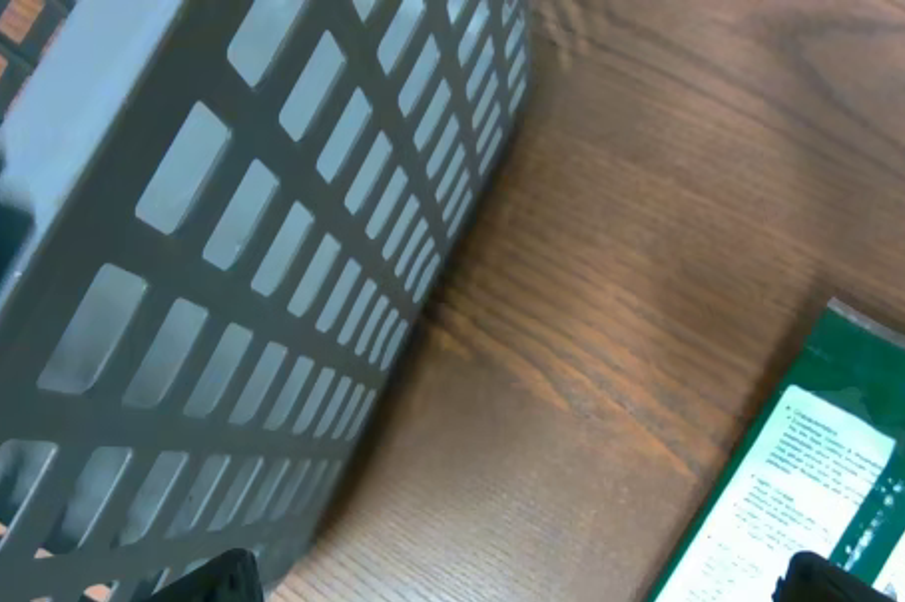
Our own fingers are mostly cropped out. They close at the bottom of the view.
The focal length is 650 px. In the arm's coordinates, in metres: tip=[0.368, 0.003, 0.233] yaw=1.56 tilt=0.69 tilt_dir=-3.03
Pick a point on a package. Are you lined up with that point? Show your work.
Package: pixel (900, 471)
Spot straight below the gripper: (557, 535)
Gap right in the picture ≈ 0.151 m
Gap up in the picture ≈ 0.030 m
Picture right, in the arm's axes = (cos(yaw), sin(yaw)) = (cos(1.56), sin(1.56)) = (0.011, 1.000)
Picture up, in the arm's axes = (-sin(yaw), cos(yaw)) = (-1.000, 0.011)
Move = gap right × picture right + gap up × picture up = 0.151 × (0.011, 1.000) + 0.030 × (-1.000, 0.011) = (-0.028, 0.151) m
Goal = tip + move = (0.368, 0.003) + (-0.028, 0.151) = (0.340, 0.154) m
Length of the move = √((-0.028)² + 0.151²) = 0.154 m
Lined up (within 0.02 m)? 0.154 ≥ 0.02, so no
